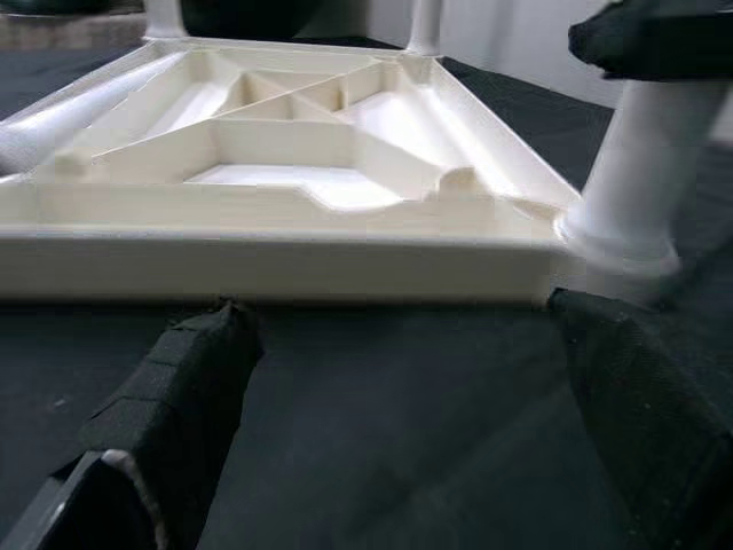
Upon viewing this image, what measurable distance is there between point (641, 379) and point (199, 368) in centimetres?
6.9

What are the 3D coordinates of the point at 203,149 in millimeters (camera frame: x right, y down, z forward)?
(-100, -77, 281)

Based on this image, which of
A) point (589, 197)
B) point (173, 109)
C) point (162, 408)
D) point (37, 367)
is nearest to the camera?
point (162, 408)

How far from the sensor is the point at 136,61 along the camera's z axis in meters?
0.43

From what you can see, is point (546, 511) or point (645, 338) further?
point (546, 511)

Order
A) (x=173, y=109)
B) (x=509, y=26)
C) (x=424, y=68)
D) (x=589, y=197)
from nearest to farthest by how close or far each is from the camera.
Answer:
(x=589, y=197), (x=173, y=109), (x=424, y=68), (x=509, y=26)

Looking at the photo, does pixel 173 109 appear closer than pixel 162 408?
No

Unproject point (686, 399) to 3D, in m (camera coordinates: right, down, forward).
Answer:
(0.044, 0.017, 0.064)

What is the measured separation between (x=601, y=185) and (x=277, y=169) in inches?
7.50

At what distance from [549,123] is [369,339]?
388mm

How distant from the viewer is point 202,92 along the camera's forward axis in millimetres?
439

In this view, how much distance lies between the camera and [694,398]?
6.3cm

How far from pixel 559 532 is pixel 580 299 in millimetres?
71

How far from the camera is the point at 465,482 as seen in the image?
0.14 meters

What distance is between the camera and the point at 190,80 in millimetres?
452

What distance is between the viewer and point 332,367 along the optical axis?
0.17 m

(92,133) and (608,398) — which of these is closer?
(608,398)

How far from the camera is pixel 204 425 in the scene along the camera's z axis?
0.240 feet

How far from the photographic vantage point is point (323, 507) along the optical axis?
0.13m

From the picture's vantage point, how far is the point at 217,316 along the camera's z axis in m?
0.09

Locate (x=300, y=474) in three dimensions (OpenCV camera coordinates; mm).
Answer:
(-20, 58, 137)

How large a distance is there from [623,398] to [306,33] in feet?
3.19

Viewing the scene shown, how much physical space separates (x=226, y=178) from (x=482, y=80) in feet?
1.59
